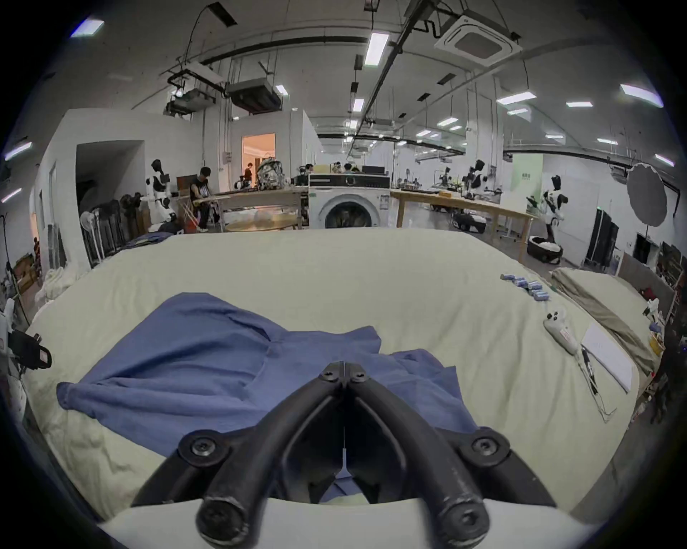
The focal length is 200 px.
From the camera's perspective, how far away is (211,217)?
3.319 metres

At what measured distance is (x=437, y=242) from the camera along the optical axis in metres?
0.824

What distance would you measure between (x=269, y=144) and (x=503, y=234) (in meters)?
6.999

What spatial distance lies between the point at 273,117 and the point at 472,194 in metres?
5.839

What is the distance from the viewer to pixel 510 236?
3.482m

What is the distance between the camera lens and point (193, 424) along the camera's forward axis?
16.0 cm

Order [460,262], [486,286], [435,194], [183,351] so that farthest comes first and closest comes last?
[435,194] → [460,262] → [486,286] → [183,351]

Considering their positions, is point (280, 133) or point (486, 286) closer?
point (486, 286)

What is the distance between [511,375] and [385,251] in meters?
0.543

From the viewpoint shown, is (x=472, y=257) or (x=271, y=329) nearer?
(x=271, y=329)

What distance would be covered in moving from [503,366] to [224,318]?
49.9cm

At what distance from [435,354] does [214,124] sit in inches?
274.10

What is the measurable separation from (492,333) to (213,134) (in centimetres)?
691.7

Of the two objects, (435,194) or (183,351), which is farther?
(435,194)

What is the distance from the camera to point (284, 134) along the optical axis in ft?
16.397

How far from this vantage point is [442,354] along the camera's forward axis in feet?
0.929

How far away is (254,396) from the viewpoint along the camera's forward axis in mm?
217

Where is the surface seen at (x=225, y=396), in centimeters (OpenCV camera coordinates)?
(-15.5, 16.1, 20.8)

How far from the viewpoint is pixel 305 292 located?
1.456ft

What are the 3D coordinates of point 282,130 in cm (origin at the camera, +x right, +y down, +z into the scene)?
(-184.0, -430.8, 494.1)

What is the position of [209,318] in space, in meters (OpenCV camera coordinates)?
(-0.261, 0.085, 0.334)

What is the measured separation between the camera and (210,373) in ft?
0.766

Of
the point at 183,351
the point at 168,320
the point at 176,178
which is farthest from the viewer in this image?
the point at 176,178
